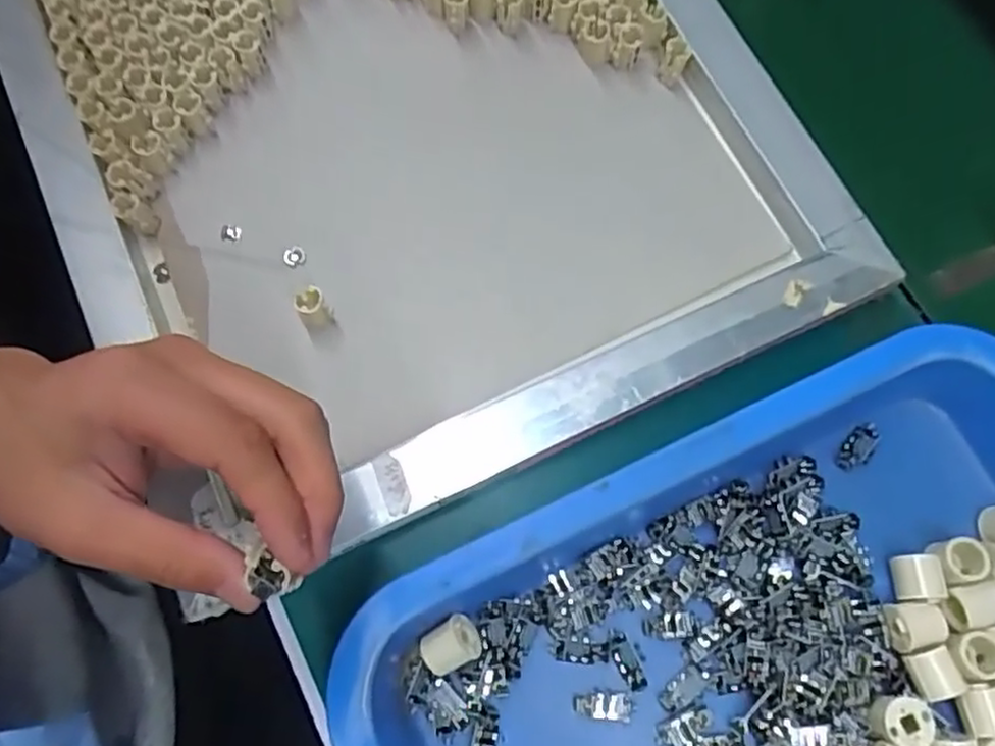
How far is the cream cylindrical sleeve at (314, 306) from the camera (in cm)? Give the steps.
Edge pixels: (302, 289), (324, 329)
Real size ≈ 2.2 cm
Apparent size = √((324 − 302)² + (329 − 289)²) = 46 px
Focal length ≈ 710 px
Depth = focal length × real size / apparent size = 710 × 2.2 / 46 = 34.0 cm
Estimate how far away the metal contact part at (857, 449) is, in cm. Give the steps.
Edge pixels: (874, 424), (839, 467)
Real size ≈ 2.7 cm
Apparent size = √((874 − 839)² + (467 − 424)²) = 55 px
Depth = focal length × real size / apparent size = 710 × 2.7 / 55 = 34.9 cm
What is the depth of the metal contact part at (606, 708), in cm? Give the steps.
Edge pixels: (572, 703), (632, 708)
Real size ≈ 2.6 cm
Apparent size = √((632 − 572)² + (708 − 703)²) = 60 px
Depth = focal length × real size / apparent size = 710 × 2.6 / 60 = 30.8 cm
